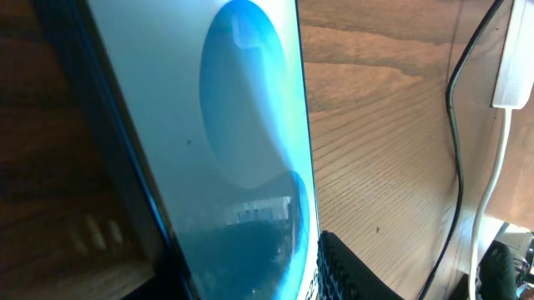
Where does the phone @ (182, 67) sit laterally compared with the fingertips?
Left 1.9 centimetres.
